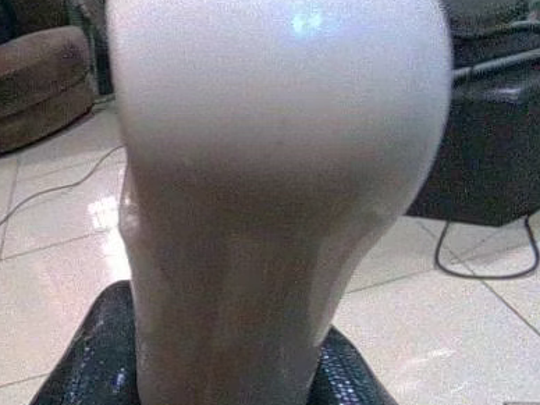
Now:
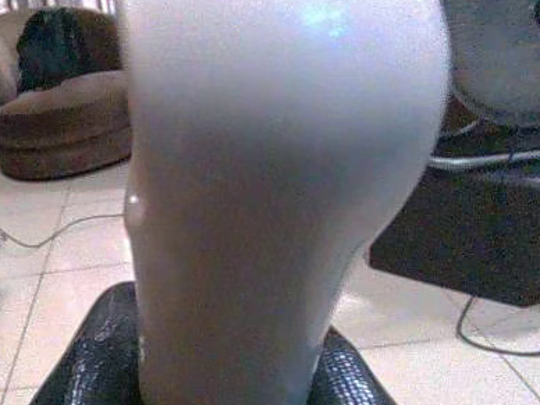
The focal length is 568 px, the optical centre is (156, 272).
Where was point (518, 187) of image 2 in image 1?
[484, 100]
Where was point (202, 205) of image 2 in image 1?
moved
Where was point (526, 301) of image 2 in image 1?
[502, 219]
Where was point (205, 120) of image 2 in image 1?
moved
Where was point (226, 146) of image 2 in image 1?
moved
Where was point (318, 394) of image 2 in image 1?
on the gripper
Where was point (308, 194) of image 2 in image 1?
moved
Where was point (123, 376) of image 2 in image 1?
on the gripper
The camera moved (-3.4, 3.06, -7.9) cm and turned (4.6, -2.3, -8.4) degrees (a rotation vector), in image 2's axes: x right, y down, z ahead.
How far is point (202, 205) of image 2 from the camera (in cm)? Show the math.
Match in image 1: it moved, so can't triangulate
Estimated depth ≈ 6.3 cm
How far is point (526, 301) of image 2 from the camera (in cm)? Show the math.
Match in image 1: (502, 219)
Lens distortion: small
Corrected for the turn = (502, 219) rotated by (-4.6, 2.3, 8.4) degrees = (535, 318)
Parallax in y = 318 − 301 = 17 px
Pixels from centre = 318 − 272 = 46 px
Depth = (focal length × move down − pixels from centre × move ahead) ÷ parallax = (568 × 3.06 − 46 × (-7.9)) ÷ 17 = (1738.08 − (-363.4)) ÷ 17 = 2101.48 ÷ 17 = 123.6 cm
